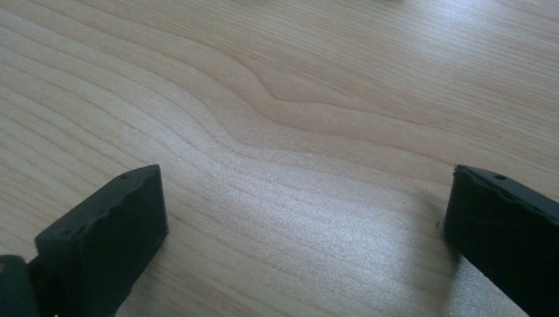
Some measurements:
[INFO] camera range to the surface at (111, 268): 0.062 meters
[INFO] the surface at (323, 73) depth: 0.127 meters
[INFO] lens-to-surface at (63, 181) distance: 0.105 meters
